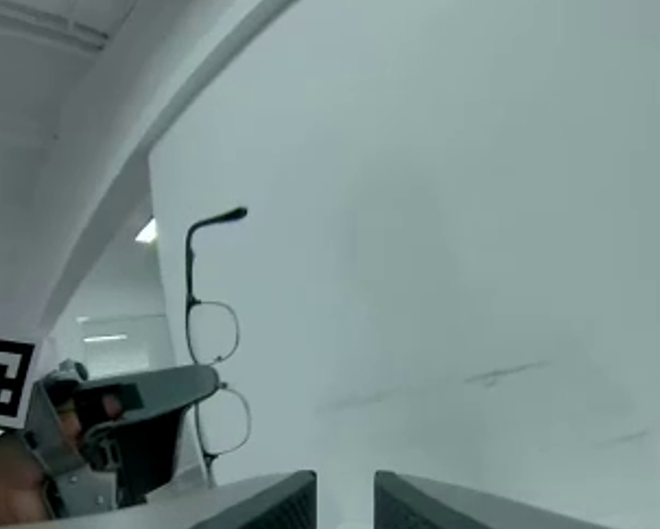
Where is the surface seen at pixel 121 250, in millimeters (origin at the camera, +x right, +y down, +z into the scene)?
(-2773, -249, 4046)

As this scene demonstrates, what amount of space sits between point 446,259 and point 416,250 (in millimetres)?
61

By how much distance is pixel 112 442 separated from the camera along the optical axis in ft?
0.664

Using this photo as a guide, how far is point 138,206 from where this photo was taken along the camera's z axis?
1676mm

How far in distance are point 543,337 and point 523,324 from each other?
0.038 metres

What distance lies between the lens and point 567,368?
426 mm

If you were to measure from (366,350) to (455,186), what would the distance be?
355 mm

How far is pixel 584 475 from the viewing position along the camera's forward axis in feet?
1.231

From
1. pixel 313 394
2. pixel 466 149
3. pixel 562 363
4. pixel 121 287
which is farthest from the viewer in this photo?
pixel 121 287

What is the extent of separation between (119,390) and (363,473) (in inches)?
23.02

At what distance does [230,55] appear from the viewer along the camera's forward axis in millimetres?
1012

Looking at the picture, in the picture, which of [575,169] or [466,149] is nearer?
[575,169]

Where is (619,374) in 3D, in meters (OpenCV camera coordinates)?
(0.436, 0.153, 0.377)

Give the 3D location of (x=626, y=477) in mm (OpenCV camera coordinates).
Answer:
(464, 317, 336)

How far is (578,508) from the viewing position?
1.198ft

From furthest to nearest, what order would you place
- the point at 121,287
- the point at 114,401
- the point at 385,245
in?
the point at 121,287, the point at 385,245, the point at 114,401

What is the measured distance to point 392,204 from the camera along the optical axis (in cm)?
63.6

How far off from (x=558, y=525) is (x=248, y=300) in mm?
844

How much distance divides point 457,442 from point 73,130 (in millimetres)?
3023

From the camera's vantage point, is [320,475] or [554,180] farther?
[320,475]

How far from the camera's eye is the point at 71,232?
6.139 ft

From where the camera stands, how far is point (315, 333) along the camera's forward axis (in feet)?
2.343

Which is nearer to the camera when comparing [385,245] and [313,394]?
[385,245]
